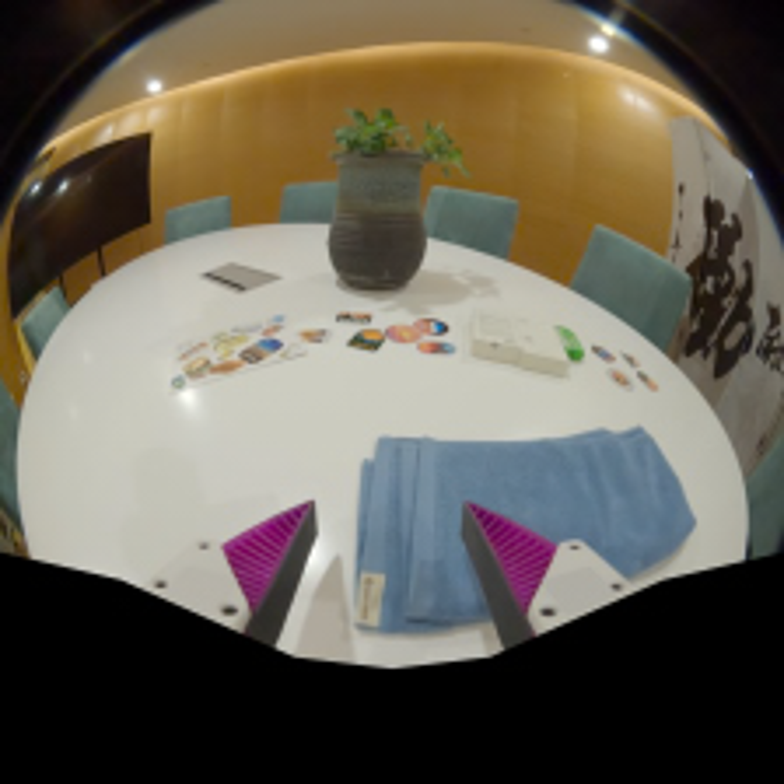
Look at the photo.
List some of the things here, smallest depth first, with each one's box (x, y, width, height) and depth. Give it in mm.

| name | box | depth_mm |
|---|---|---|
| blue towel | [406, 427, 290, 196] | 230 |
| blue towel | [354, 438, 90, 196] | 248 |
| green leafy plant | [336, 108, 133, 67] | 382 |
| sticker sheet | [172, 315, 132, 77] | 389 |
| white box | [472, 308, 98, 70] | 416 |
| green plastic object | [556, 326, 28, 34] | 446 |
| colorful round sticker | [385, 326, 35, 17] | 466 |
| colorful round sticker | [413, 318, 35, 18] | 490 |
| dark ceramic vase | [329, 150, 98, 140] | 499 |
| gray notebook | [203, 262, 77, 28] | 674 |
| teal chair | [424, 186, 94, 73] | 1247 |
| teal chair | [164, 196, 67, 49] | 1383 |
| teal chair | [280, 182, 56, 42] | 1526 |

